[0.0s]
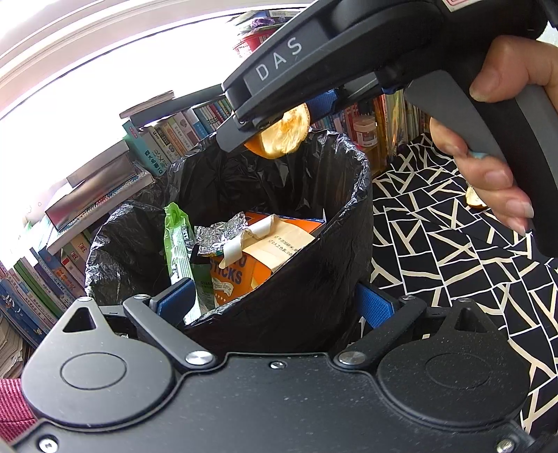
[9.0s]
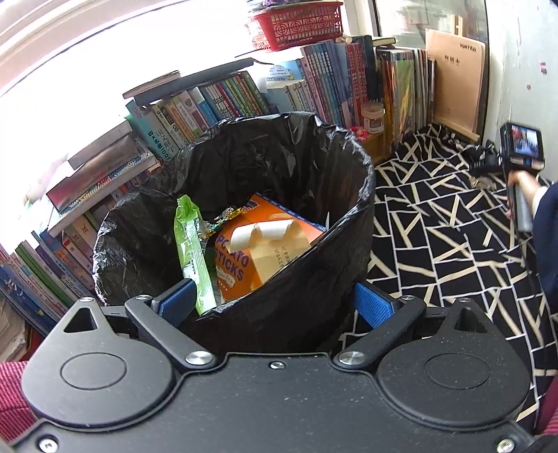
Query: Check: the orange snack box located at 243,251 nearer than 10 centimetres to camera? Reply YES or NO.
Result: NO
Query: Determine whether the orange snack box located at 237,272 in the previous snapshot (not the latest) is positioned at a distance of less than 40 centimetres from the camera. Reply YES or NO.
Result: YES
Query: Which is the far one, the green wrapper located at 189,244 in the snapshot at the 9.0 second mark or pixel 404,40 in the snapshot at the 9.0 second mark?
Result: pixel 404,40 in the snapshot at the 9.0 second mark
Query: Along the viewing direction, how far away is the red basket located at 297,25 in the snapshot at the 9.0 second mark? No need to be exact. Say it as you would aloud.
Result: forty-one centimetres
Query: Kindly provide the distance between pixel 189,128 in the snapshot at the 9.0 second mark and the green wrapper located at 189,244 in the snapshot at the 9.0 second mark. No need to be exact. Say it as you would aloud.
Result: twenty-four centimetres
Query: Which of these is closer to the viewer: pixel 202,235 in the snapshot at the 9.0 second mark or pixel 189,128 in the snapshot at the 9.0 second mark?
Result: pixel 202,235 in the snapshot at the 9.0 second mark
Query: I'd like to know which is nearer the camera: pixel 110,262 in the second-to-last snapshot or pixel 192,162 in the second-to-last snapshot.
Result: pixel 110,262 in the second-to-last snapshot
